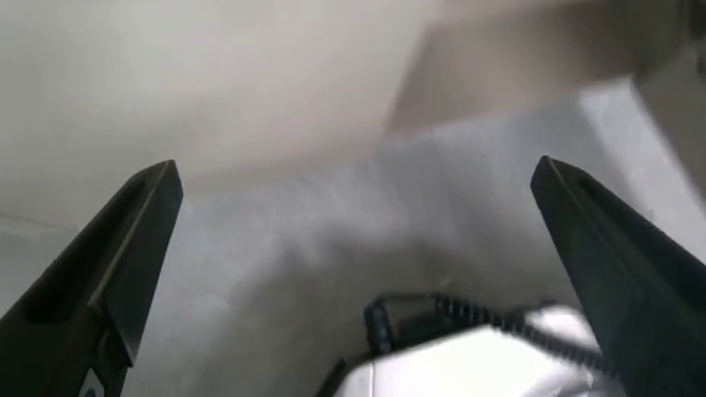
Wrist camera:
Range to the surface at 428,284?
The distance from the camera to the surface at 428,284 is 72.2 cm.
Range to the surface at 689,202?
The distance from the camera to the surface at 689,202 is 78.3 cm.
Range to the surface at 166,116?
The distance from the camera to the surface at 166,116 is 35.2 cm.
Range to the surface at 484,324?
The distance from the camera to the surface at 484,324 is 47.7 cm.
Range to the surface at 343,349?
The distance from the camera to the surface at 343,349 is 69.5 cm.
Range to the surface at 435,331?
The distance from the camera to the surface at 435,331 is 49.6 cm.
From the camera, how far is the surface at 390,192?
The camera is separated from the surface at 390,192 by 73.8 cm.
